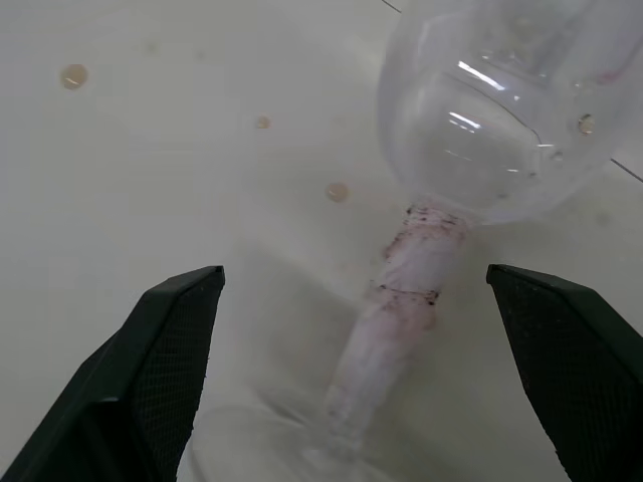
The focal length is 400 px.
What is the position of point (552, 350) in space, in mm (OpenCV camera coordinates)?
(45, 21, 76)

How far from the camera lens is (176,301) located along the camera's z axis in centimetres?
7.2

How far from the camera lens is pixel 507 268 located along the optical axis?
9.4 centimetres

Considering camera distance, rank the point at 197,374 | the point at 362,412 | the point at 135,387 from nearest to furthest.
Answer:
the point at 135,387 → the point at 197,374 → the point at 362,412

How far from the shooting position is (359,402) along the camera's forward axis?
0.351ft

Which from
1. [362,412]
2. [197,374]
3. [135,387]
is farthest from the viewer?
[362,412]

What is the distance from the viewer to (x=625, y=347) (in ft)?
0.20

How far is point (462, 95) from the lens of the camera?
13.1cm

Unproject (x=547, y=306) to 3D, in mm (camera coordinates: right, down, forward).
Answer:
(45, 13, 77)

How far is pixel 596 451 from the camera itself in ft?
0.21

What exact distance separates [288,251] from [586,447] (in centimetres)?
9.1

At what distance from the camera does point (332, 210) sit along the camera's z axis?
0.13 meters

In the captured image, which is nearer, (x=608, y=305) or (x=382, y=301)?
(x=608, y=305)

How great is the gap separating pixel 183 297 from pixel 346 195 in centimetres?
7.3

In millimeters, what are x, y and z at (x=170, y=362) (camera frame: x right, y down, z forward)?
(-26, 21, 68)

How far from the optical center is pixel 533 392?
0.268 ft

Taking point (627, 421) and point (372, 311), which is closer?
point (627, 421)

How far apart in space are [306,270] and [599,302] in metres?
0.08

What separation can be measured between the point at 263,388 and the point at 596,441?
8.2cm

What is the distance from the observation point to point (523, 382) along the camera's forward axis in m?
0.09

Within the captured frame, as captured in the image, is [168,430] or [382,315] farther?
[382,315]

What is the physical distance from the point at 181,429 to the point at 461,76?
5.16 inches
